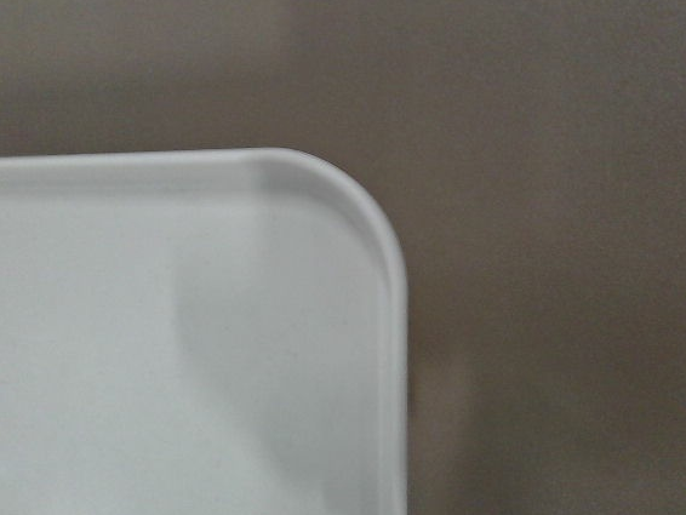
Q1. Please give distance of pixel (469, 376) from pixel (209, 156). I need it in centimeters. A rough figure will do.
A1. roughly 12 centimetres

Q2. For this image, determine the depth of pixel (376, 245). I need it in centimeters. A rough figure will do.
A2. roughly 19 centimetres

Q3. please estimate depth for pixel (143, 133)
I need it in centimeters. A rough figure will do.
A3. roughly 24 centimetres

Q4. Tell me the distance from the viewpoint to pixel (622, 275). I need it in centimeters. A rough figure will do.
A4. roughly 18 centimetres

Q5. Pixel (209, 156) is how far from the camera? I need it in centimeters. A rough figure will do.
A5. roughly 21 centimetres

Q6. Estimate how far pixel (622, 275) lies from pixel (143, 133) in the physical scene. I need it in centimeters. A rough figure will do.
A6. roughly 19 centimetres

